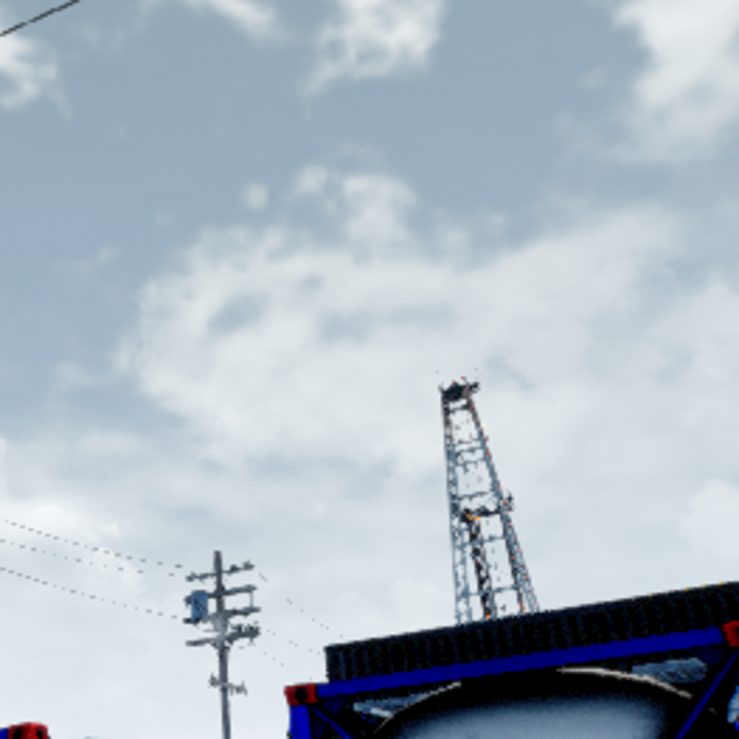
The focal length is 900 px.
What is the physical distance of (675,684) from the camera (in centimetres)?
709

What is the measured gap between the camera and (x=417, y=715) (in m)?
6.00

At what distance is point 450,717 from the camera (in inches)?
232

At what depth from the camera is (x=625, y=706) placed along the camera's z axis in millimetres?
5623

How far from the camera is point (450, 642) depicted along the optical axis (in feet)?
66.5

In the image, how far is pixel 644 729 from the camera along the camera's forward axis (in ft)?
18.1

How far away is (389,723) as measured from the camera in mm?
6061

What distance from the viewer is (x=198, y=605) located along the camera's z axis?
83.0 feet
